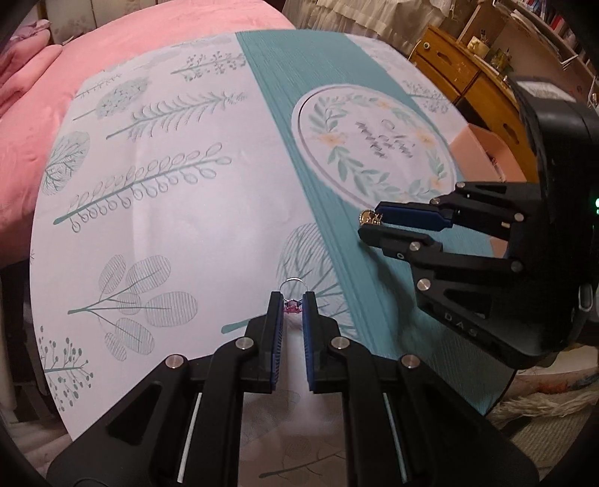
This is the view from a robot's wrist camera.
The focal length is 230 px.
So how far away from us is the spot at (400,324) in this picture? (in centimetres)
15.4 centimetres
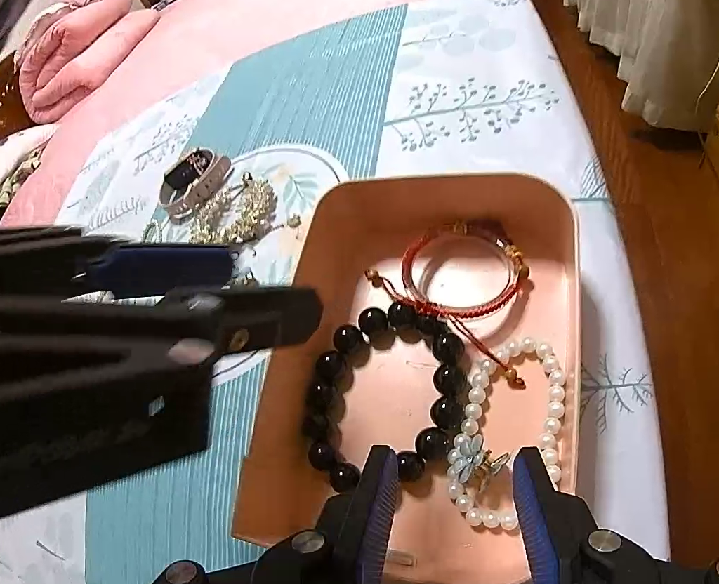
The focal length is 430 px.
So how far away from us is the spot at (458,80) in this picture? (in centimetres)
31.3 centimetres
